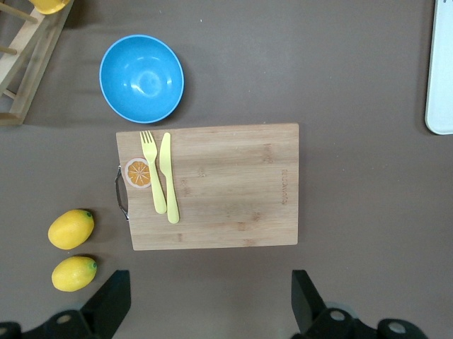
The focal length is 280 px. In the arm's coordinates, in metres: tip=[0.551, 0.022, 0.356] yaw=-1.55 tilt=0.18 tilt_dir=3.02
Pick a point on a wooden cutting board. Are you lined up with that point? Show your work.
Wooden cutting board: pixel (236, 172)
Going straight down, the gripper lands at: (228, 155)
Error right in the image ≈ 0.015 m
Error up in the image ≈ -0.033 m
Image right, in the arm's axes = (cos(yaw), sin(yaw)) = (cos(-1.55), sin(-1.55)) = (0.021, -1.000)
Image up, in the arm's axes = (-sin(yaw), cos(yaw)) = (1.000, 0.021)
Move = error right × image right + error up × image up = 0.015 × (0.021, -1.000) + (-0.033) × (1.000, 0.021) = (-0.033, -0.016) m
Target = tip + move = (0.551, 0.022) + (-0.033, -0.016) = (0.518, 0.006) m
Distance to move = √((-0.033)² + (-0.016)²) = 0.037 m
Lined up (within 0.02 m)? 0.037 ≥ 0.02, so no
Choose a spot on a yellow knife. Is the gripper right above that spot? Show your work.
Yellow knife: pixel (165, 146)
Going straight down, the gripper lands at: (228, 155)
Error right in the image ≈ -0.112 m
Error up in the image ≈ 0.018 m
Image right, in the arm's axes = (cos(yaw), sin(yaw)) = (cos(-1.55), sin(-1.55)) = (0.021, -1.000)
Image up, in the arm's axes = (-sin(yaw), cos(yaw)) = (1.000, 0.021)
Move = error right × image right + error up × image up = -0.112 × (0.021, -1.000) + 0.018 × (1.000, 0.021) = (0.016, 0.112) m
Target = tip + move = (0.551, 0.022) + (0.016, 0.112) = (0.567, 0.134) m
Distance to move = √(0.016² + 0.112²) = 0.113 m
Lined up (within 0.02 m)? 0.113 ≥ 0.02, so no
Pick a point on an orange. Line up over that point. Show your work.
Orange: pixel (137, 176)
Going straight down, the gripper lands at: (228, 155)
Error right in the image ≈ -0.169 m
Error up in the image ≈ -0.036 m
Image right, in the arm's axes = (cos(yaw), sin(yaw)) = (cos(-1.55), sin(-1.55)) = (0.021, -1.000)
Image up, in the arm's axes = (-sin(yaw), cos(yaw)) = (1.000, 0.021)
Move = error right × image right + error up × image up = -0.169 × (0.021, -1.000) + (-0.036) × (1.000, 0.021) = (-0.040, 0.168) m
Target = tip + move = (0.551, 0.022) + (-0.040, 0.168) = (0.511, 0.190) m
Distance to move = √((-0.040)² + 0.168²) = 0.173 m
Lined up before moving (within 0.02 m)? 0.173 ≥ 0.02, so no
